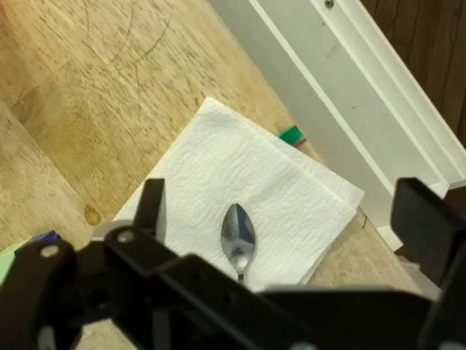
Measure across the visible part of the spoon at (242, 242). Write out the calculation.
True size ≈ 2.7 cm
Edge pixels: (221, 245), (256, 241)
Size in the image = √((256 − 221)² + (245 − 241)²) = 35 px
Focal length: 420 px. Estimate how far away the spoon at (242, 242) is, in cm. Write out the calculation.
Distance from the camera = focal length × true size ÷ size in the image = 420 × 2.7 ÷ 35 = 32.4 cm
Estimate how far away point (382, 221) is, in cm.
42.3
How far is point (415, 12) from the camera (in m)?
1.185
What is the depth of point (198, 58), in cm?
32.1
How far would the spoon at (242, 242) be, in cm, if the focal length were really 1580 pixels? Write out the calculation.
Distance from the camera = focal length × true size ÷ size in the image = 1580 × 2.7 ÷ 35 = 121.9 cm
